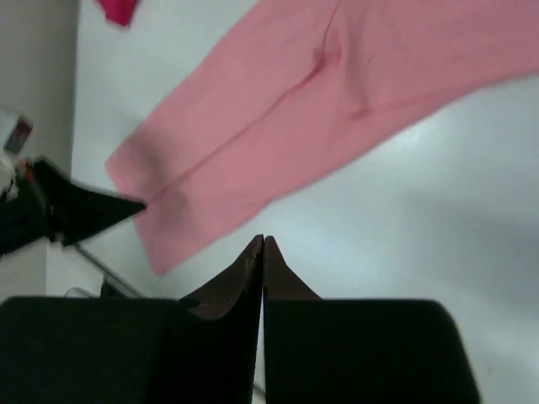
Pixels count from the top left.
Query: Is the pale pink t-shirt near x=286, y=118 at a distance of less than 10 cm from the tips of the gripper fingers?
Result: no
